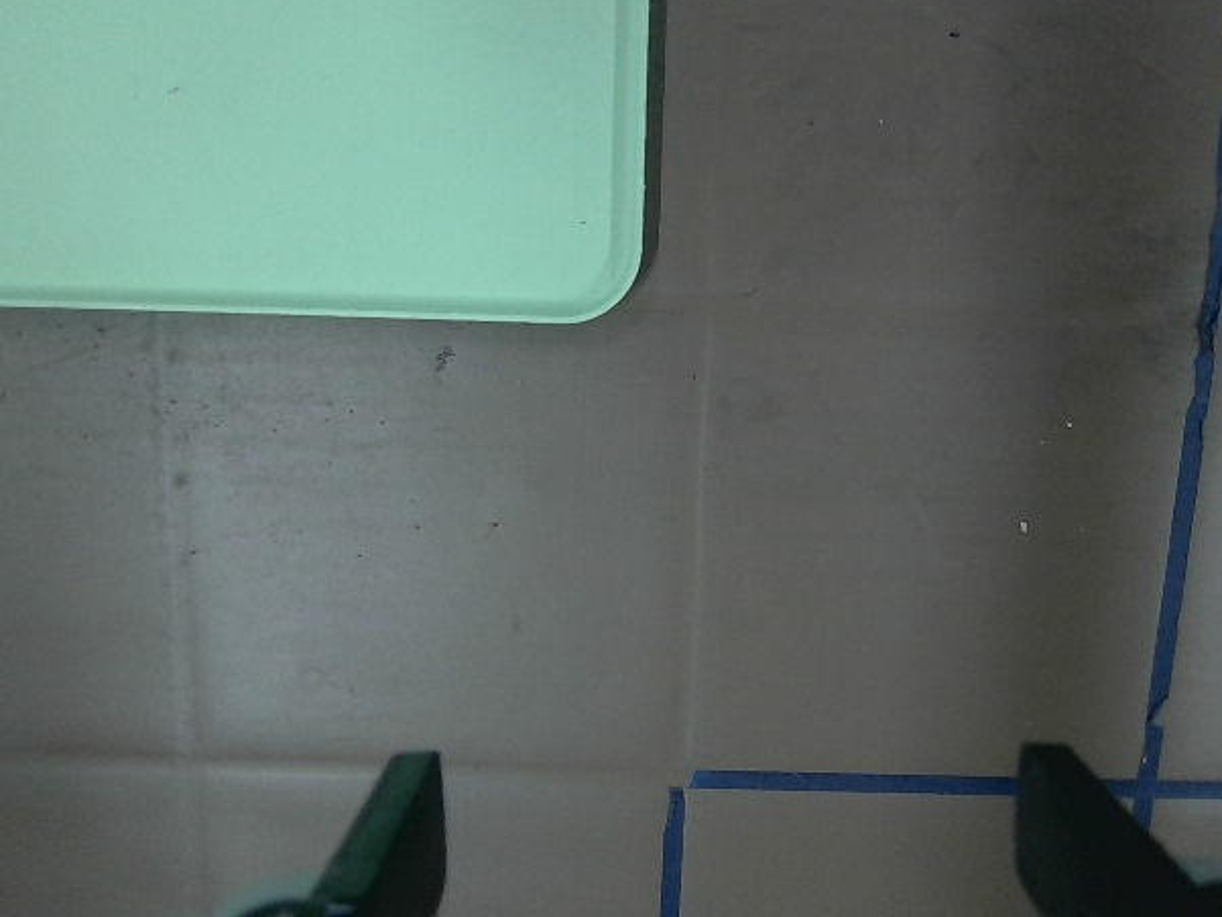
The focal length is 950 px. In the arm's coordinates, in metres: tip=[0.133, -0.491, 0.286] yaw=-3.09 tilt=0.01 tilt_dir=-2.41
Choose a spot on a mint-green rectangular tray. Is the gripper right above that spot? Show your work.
Mint-green rectangular tray: pixel (377, 129)
Where the gripper would land: (679, 485)
Offset right in the image ≈ -0.131 m
Offset up in the image ≈ 0.165 m
Image right, in the arm's axes = (cos(yaw), sin(yaw)) = (cos(-3.09), sin(-3.09)) = (-0.999, -0.052)
Image up, in the arm's axes = (-sin(yaw), cos(yaw)) = (0.052, -0.999)
Move = offset right · image right + offset up · image up = -0.131 · (-0.999, -0.052) + 0.165 · (0.052, -0.999) = (0.139, -0.158) m
Target = tip + move = (0.133, -0.491) + (0.139, -0.158) = (0.272, -0.649) m
Distance to move = √(0.139² + (-0.158)²) = 0.210 m
Lined up (within 0.02 m)? 0.210 ≥ 0.02, so no
